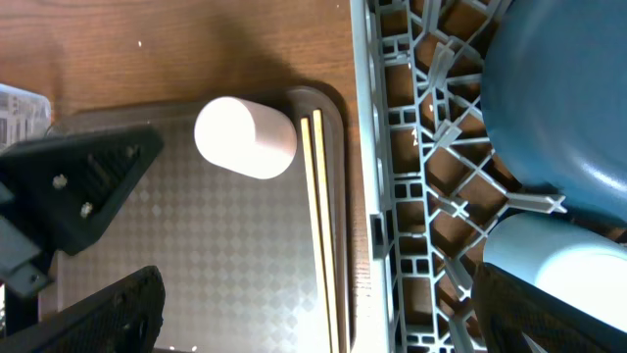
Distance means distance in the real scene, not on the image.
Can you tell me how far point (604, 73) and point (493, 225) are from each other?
0.13m

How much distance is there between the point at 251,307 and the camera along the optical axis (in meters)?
0.34

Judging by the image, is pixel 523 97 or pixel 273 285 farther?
pixel 273 285

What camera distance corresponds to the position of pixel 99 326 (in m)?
0.07

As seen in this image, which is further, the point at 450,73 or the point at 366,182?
the point at 450,73

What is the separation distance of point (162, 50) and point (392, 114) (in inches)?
11.41

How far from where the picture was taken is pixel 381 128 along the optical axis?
246 mm

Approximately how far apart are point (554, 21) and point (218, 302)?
37.4cm

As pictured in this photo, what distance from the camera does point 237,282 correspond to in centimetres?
34.4

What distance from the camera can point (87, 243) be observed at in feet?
0.63

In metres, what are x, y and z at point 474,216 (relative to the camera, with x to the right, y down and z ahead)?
(0.145, 0.037, 0.280)

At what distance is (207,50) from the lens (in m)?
0.37

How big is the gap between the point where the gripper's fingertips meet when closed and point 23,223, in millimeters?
167

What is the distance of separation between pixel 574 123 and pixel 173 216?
372 millimetres

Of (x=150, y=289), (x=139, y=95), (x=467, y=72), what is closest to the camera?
(x=150, y=289)

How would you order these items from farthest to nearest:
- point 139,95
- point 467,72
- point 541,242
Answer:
point 139,95 → point 467,72 → point 541,242

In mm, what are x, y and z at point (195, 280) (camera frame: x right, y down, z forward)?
(-130, 120, 359)

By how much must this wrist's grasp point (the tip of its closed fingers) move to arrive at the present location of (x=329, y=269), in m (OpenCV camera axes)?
(0.019, 0.057, 0.216)

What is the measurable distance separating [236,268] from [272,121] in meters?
0.17

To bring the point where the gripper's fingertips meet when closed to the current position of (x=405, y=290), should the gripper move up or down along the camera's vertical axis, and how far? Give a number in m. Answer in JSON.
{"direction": "down", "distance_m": 0.072}

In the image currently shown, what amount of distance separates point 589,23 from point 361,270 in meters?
0.24

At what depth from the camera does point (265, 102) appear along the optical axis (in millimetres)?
340

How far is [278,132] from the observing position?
291 millimetres

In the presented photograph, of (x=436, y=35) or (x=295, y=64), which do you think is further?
(x=295, y=64)

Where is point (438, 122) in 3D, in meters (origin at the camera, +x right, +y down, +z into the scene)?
(0.112, -0.046, 0.279)

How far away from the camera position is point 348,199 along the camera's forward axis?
31.2 cm

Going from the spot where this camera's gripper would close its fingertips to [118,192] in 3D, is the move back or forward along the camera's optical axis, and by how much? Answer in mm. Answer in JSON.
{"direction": "forward", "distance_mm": 108}
